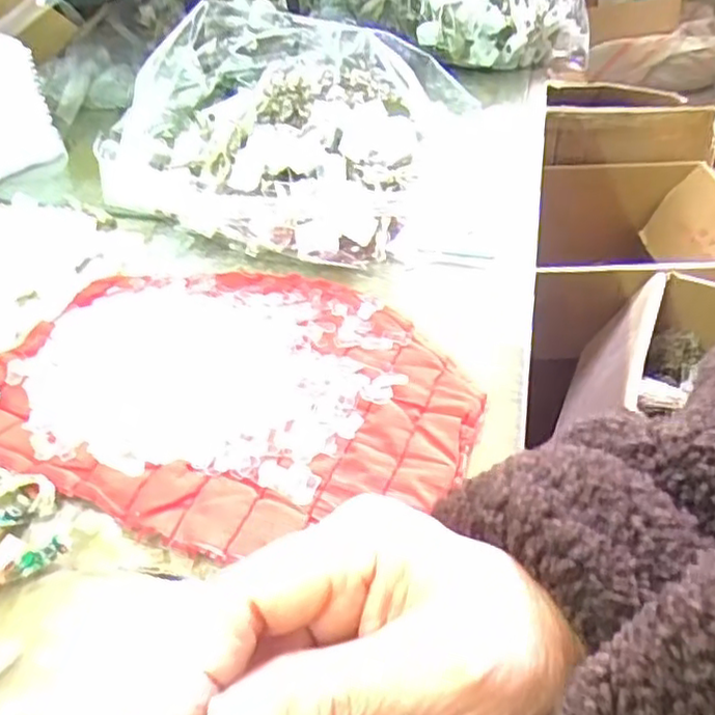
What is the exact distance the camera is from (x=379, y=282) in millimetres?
473

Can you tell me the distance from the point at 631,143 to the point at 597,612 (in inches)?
37.71

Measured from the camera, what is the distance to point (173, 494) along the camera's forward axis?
334 millimetres

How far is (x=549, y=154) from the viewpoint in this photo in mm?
1022

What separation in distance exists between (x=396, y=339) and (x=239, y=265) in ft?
0.444

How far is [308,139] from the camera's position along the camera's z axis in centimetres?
49.4

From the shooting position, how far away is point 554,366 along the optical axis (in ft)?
2.899

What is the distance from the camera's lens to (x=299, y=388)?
0.393 m

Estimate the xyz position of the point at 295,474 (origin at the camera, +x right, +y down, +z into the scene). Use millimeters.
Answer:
(-31, 58, 349)

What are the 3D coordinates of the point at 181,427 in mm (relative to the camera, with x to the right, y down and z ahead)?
(-91, 36, 364)

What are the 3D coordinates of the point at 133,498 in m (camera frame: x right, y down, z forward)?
(-0.106, 0.067, 0.333)

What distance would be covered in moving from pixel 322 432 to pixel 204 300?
140 mm

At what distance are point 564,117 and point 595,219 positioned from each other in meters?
0.184

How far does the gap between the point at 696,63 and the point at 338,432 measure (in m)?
2.638

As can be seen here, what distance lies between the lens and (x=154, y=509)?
1.077 ft

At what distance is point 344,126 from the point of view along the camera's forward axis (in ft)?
1.742

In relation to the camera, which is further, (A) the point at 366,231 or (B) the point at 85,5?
(B) the point at 85,5

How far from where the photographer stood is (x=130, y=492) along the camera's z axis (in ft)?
1.100

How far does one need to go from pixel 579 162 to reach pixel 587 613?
3.074 ft

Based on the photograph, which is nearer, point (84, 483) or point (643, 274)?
point (84, 483)

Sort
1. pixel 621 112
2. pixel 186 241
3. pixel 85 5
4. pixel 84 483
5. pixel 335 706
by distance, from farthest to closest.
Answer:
pixel 621 112 → pixel 85 5 → pixel 186 241 → pixel 84 483 → pixel 335 706

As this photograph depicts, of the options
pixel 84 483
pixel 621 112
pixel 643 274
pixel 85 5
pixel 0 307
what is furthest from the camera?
pixel 621 112

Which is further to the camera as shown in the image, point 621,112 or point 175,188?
point 621,112
